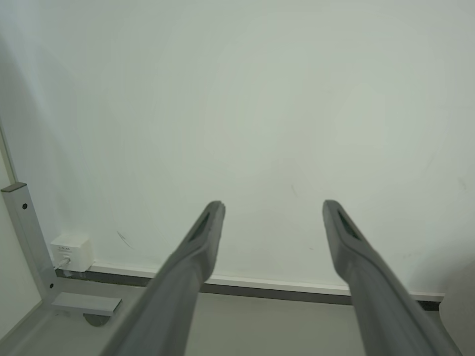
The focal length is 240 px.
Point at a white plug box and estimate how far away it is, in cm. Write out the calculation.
Position in the image: (70, 245)
Edges: (68, 234), (76, 271)
Size in the image = sqrt((76 - 68)^2 + (271 - 234)^2) = 38 px
True size ≈ 10.9 cm
Depth = focal length * true size / size in the image = 240 * 10.9 / 38 = 68.8 cm
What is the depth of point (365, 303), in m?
0.07
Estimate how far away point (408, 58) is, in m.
0.50
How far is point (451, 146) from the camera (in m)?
0.57
